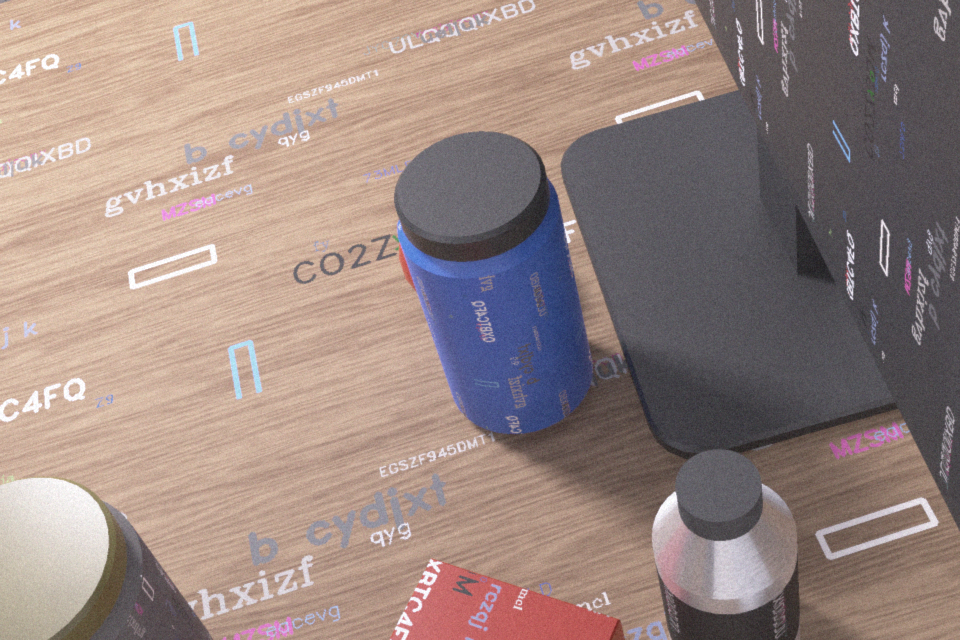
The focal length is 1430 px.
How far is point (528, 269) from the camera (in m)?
0.581
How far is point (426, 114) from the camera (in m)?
0.821
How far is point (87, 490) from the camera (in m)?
0.545
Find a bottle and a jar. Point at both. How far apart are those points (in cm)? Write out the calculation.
Bottle: at (726, 554), depth ≈ 50.3 cm
Jar: at (495, 280), depth ≈ 57.8 cm
Offset in the image plane ≈ 12.8 cm
Depth offset = 57.8 - 50.3 = 7.5 cm
Distance = √(offset in the image plane² + depth offset²) = √(12.8² + 7.5²) = 14.8 cm
